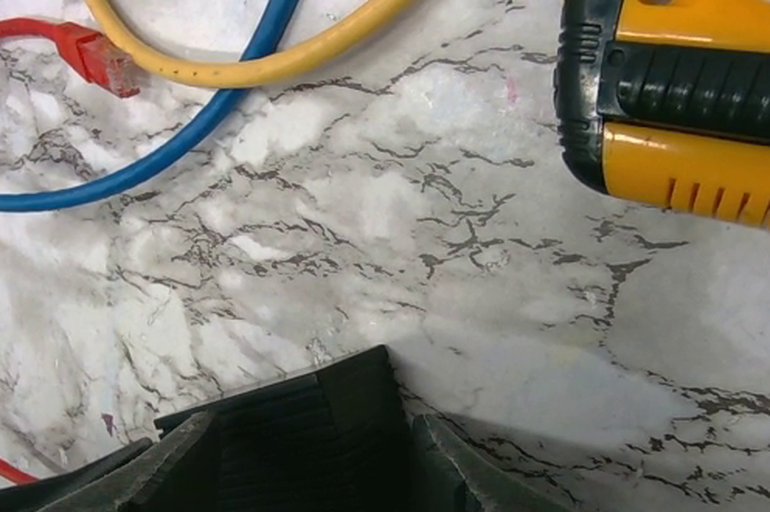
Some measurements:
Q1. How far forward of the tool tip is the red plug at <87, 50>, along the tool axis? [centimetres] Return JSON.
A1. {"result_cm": 10.5}

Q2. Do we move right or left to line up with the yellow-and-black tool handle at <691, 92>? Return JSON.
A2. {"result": "right"}

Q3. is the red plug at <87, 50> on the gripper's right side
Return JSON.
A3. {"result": false}

